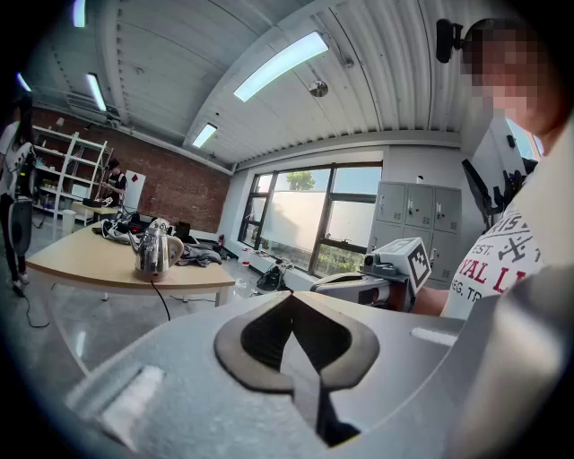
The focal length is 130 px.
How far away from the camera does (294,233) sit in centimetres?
285.2

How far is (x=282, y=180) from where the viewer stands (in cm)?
336.6

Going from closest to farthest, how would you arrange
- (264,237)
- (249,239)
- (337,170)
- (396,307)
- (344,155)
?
(396,307) → (344,155) → (337,170) → (264,237) → (249,239)

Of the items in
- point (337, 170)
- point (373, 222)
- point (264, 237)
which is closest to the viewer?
point (373, 222)

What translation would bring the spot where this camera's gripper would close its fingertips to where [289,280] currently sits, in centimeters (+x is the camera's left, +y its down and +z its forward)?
(-0.2, 89.7, 221.0)

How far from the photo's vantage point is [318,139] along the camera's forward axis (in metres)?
2.276

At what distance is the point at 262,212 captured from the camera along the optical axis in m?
3.659

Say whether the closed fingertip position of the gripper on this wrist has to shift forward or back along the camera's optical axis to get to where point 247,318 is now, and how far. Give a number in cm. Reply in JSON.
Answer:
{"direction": "back", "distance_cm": 4.7}

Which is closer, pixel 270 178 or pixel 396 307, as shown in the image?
pixel 396 307

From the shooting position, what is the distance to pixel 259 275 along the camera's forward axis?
2.819m

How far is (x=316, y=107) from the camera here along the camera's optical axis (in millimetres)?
1536

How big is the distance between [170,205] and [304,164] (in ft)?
12.557

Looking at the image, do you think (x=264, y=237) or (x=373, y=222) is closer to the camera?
(x=373, y=222)

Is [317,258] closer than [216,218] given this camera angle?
Yes

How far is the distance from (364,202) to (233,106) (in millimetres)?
2730

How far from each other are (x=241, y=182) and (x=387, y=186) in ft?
12.763

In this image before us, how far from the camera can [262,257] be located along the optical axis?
2804mm

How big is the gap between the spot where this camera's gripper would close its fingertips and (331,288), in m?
0.074

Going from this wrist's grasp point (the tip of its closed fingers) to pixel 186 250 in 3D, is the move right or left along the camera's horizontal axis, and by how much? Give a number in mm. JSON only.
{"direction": "left", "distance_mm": 673}

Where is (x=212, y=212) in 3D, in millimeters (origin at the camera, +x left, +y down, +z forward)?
(2545, -473, 4142)

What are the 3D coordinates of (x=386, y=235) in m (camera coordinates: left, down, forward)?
(-0.966, 0.082, 1.175)

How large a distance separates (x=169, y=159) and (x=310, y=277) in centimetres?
476.3

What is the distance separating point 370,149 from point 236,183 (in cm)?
389.6

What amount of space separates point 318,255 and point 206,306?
1.930 meters

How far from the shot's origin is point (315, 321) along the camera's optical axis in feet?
0.247

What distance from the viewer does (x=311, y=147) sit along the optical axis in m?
2.396

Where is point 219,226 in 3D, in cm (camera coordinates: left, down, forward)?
(240.8, -2.5, 440.0)
